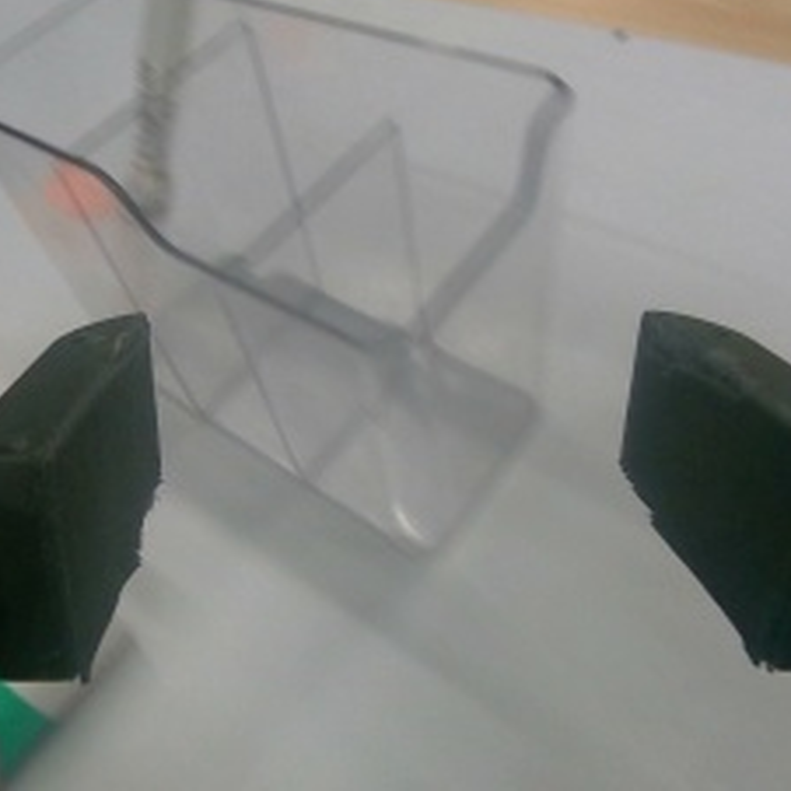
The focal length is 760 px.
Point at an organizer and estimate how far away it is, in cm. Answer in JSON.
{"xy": [362, 187], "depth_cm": 17.3}
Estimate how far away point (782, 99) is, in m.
0.276
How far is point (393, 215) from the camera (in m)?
0.189
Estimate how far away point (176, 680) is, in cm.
18.5
